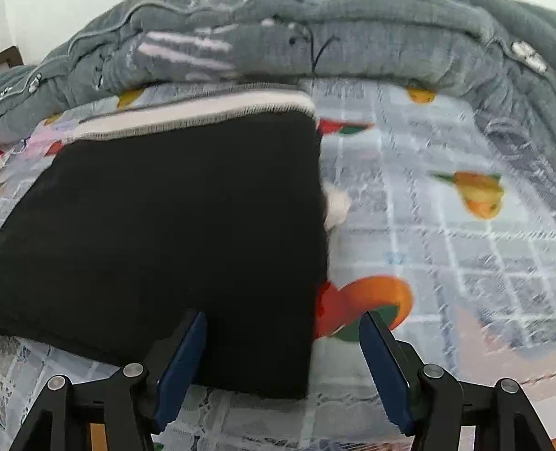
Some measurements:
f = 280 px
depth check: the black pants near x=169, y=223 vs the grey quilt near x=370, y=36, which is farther The farther one is the grey quilt.
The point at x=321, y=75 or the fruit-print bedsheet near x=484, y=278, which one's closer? The fruit-print bedsheet near x=484, y=278 is the nearer one.
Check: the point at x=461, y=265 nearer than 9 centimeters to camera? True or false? false
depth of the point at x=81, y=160 Close to 22.4 centimeters.
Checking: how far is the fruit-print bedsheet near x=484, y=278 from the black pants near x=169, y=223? Roughly 20.2 centimeters in a straight line.
